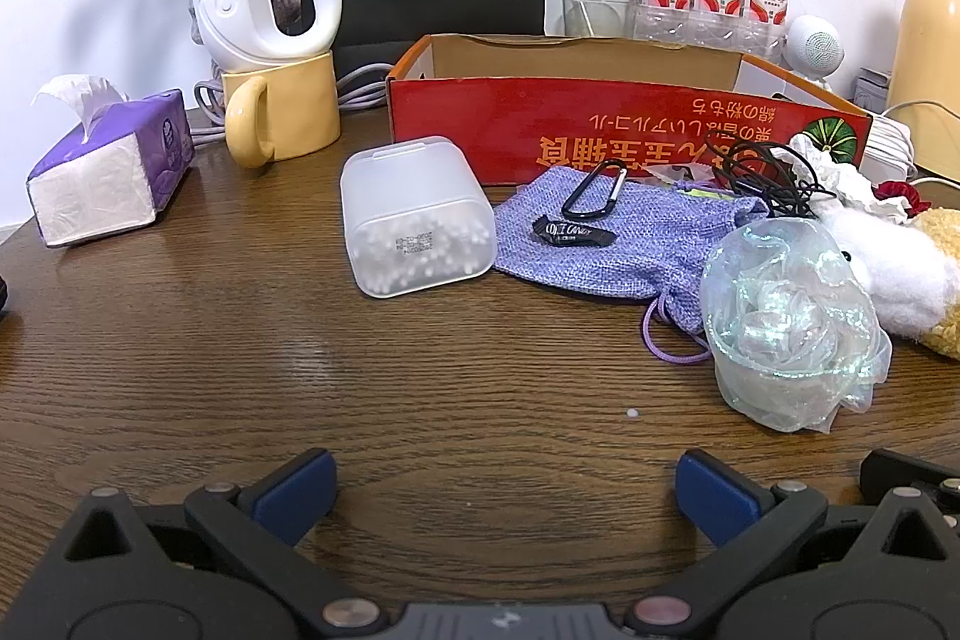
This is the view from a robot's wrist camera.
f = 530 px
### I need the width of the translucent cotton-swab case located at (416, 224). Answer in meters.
0.063 m

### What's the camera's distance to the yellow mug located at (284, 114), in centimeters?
35.9 cm

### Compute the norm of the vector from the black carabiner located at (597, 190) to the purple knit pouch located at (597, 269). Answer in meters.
0.077 m

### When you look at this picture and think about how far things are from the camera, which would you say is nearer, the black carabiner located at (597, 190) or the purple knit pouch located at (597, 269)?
the purple knit pouch

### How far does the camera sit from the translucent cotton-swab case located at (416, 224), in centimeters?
21.5 cm

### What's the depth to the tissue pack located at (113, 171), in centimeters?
26.6 cm

